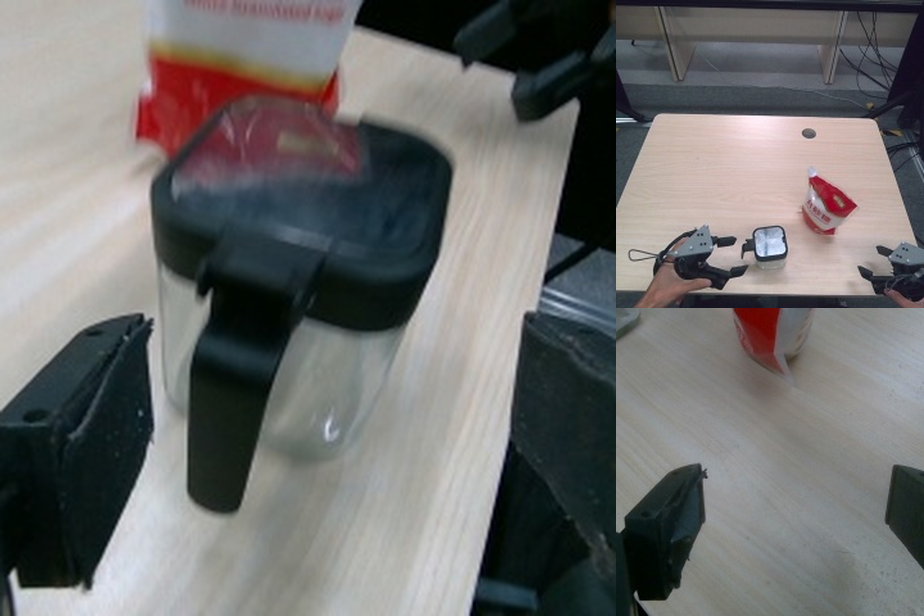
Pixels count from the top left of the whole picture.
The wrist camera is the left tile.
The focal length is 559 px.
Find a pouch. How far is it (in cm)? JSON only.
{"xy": [242, 50], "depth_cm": 24.7}
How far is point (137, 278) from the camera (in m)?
0.242
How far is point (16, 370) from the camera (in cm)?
20.0
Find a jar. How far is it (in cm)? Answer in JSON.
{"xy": [298, 281], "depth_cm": 12.0}
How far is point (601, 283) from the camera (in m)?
1.315
